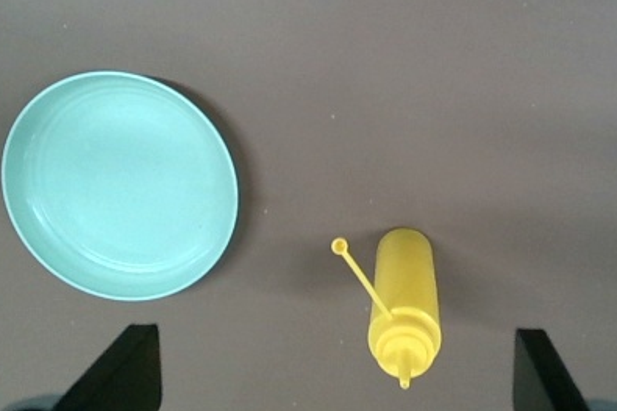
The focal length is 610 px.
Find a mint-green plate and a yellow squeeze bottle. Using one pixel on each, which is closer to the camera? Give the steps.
Mint-green plate: at (119, 174), depth ≈ 51.4 cm
Yellow squeeze bottle: at (403, 333), depth ≈ 38.1 cm
Depths: 38.1 < 51.4
Closer: yellow squeeze bottle
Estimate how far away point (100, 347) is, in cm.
55.7
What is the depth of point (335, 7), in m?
0.482
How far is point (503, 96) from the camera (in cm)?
49.1
